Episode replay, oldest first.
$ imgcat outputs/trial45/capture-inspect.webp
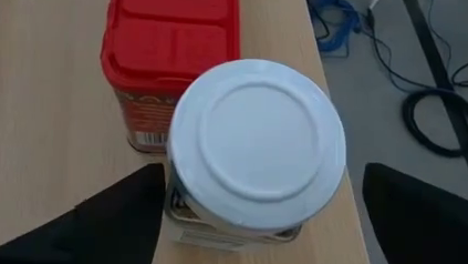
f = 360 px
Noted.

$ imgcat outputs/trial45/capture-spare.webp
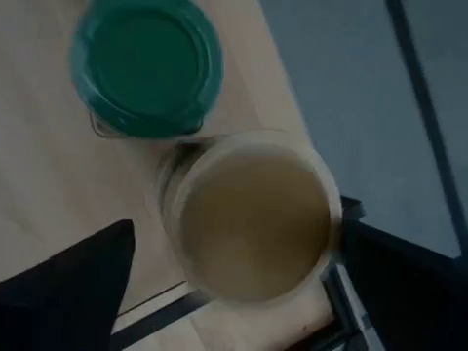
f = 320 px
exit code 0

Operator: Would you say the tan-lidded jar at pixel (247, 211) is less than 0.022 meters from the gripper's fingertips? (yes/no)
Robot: Yes
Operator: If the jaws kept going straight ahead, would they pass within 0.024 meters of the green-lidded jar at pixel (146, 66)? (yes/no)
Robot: No
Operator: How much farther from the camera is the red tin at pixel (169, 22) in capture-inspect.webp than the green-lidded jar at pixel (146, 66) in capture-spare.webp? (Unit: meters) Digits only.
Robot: 0.035
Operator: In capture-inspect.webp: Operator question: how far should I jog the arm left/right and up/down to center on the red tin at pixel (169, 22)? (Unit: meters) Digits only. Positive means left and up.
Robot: +0.033, +0.042
